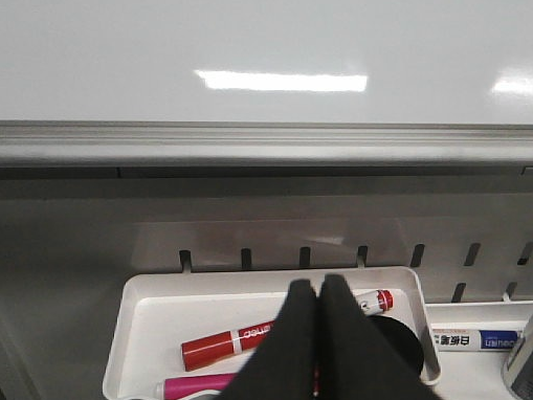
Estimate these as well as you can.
In standard image coordinates, is the x value of the white tray at pixel x=139, y=315 less than half the image width? Answer: yes
Turning the image 90 degrees clockwise, in which half would the white tray at pixel x=139, y=315 land, top or bottom? Answer: top
If the pink marker at pixel x=196, y=389 were removed, would the number of items to the right of the gripper, from the camera's view, go down? Answer: no
